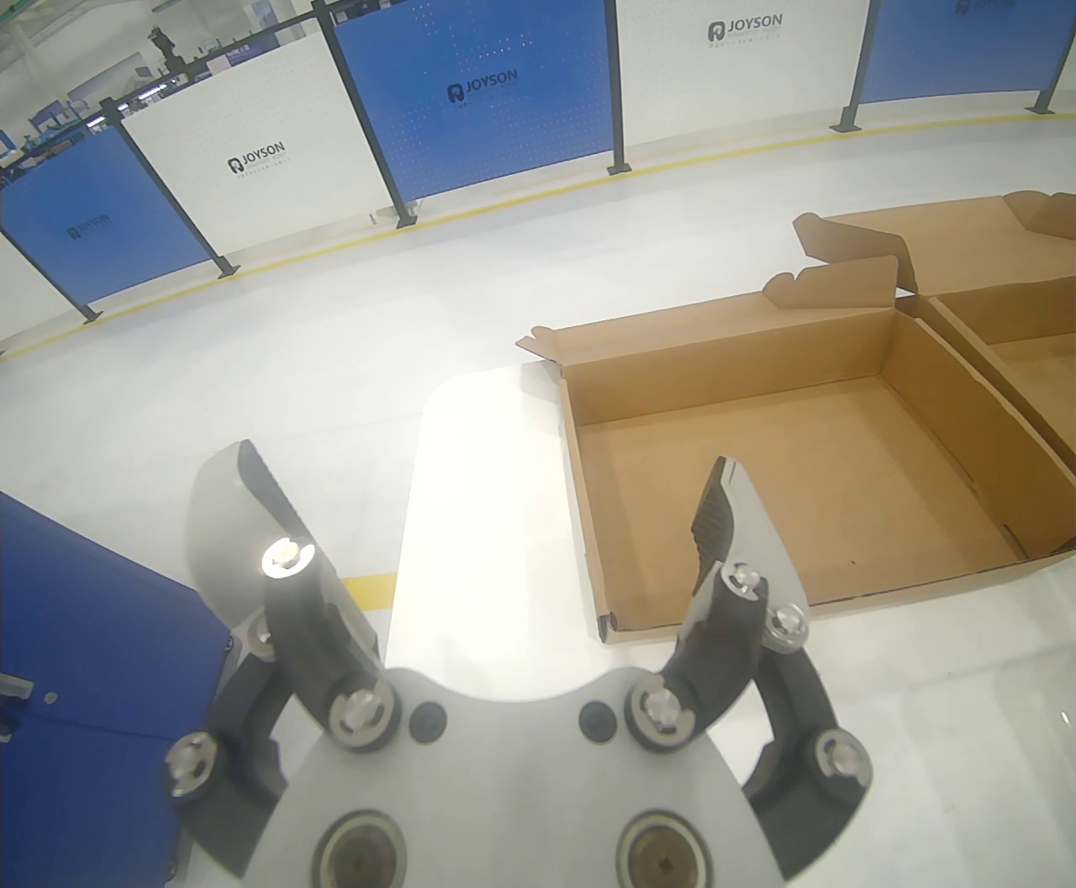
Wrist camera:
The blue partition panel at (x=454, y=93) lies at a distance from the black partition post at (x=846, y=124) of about 2.62 meters.
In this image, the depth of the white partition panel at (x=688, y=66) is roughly 2.23 meters.
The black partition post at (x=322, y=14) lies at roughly 1.96 meters from the camera.
